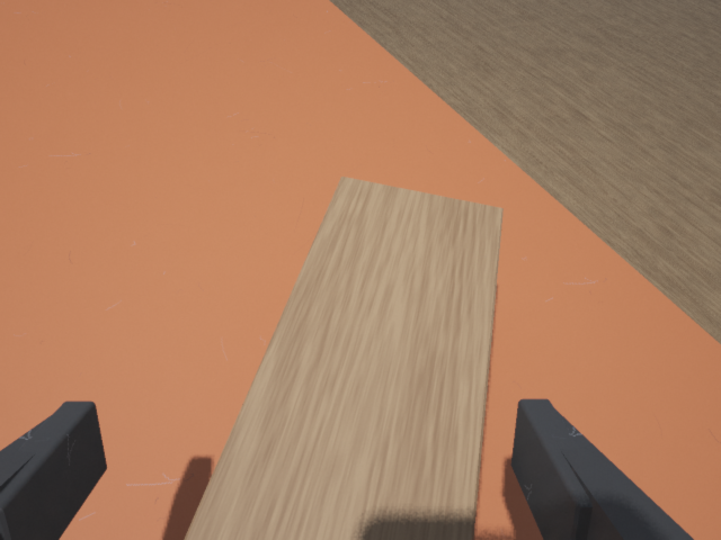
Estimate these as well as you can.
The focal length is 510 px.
- the spot at (366, 107) depth estimate: 1 ft
- distance camera to the spot at (650, 109): 7 ft
- nearer to lens (the spot at (634, 124) / the block seen at (368, 380)): the block seen at (368, 380)
- the spot at (329, 354) vs the spot at (697, 176) nearer camera: the spot at (329, 354)
- the spot at (699, 109) range from camera: 7 ft
